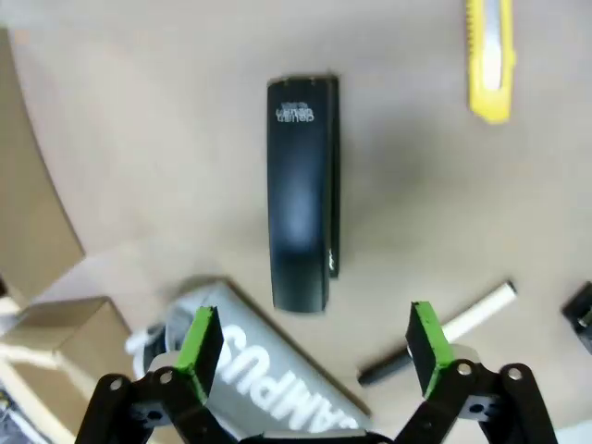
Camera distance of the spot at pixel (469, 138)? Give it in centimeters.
About 16.2 centimeters
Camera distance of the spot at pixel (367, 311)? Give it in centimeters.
About 22.1 centimeters
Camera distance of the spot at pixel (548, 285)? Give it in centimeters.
About 18.4 centimeters
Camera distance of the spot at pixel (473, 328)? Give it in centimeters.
About 21.1 centimeters
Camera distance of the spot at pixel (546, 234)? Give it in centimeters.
About 17.2 centimeters
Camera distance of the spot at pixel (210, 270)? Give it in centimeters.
About 23.5 centimeters
